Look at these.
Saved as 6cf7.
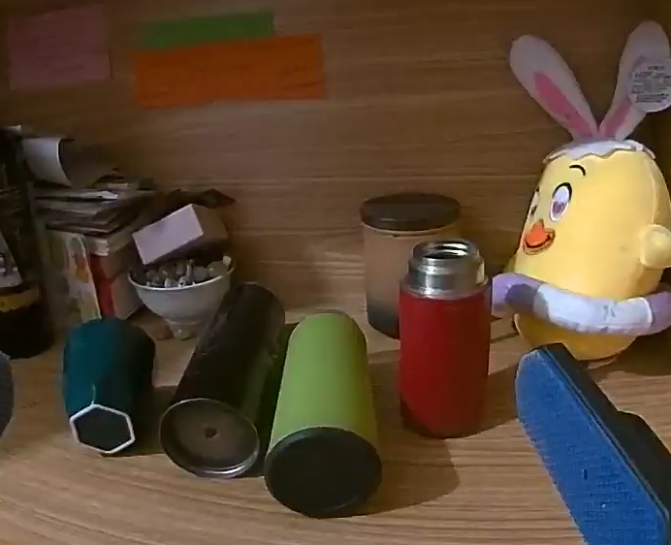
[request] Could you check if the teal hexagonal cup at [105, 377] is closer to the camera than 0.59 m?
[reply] Yes.
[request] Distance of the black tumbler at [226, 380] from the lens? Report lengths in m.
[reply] Depth: 0.379 m.
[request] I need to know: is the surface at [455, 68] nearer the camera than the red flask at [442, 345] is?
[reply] No.
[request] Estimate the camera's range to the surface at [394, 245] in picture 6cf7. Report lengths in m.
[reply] It's about 0.506 m away.
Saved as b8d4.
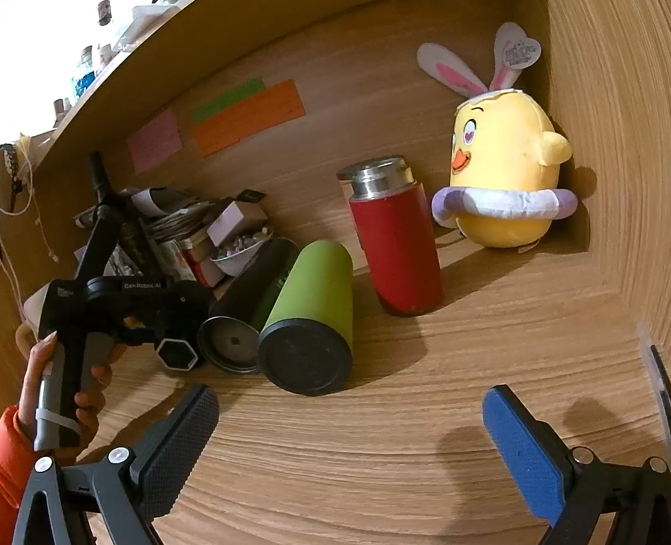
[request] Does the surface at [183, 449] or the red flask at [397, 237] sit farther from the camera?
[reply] Probably the red flask at [397, 237].
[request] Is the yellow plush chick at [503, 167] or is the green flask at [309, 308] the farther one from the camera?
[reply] The yellow plush chick is more distant.
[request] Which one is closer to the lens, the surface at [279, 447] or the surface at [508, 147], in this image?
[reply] The surface at [279, 447] is closer.
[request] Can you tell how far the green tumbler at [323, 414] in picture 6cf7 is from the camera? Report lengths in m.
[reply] I'd estimate 0.328 m.
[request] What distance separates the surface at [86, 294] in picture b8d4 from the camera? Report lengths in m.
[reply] The surface at [86, 294] in picture b8d4 sits about 0.193 m away.
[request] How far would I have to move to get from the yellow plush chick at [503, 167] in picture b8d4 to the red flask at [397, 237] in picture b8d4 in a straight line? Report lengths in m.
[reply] Roughly 0.130 m.
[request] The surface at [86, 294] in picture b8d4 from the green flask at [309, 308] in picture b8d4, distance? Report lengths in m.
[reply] ~0.184 m
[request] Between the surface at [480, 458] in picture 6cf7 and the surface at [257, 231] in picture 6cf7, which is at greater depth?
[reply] The surface at [257, 231] in picture 6cf7 lies farther out.
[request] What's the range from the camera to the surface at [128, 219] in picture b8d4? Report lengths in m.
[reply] 0.391 m.
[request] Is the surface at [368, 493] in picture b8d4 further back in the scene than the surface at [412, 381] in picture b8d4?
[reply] No.
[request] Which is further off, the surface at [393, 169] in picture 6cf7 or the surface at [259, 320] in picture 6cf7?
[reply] The farther one is the surface at [393, 169] in picture 6cf7.
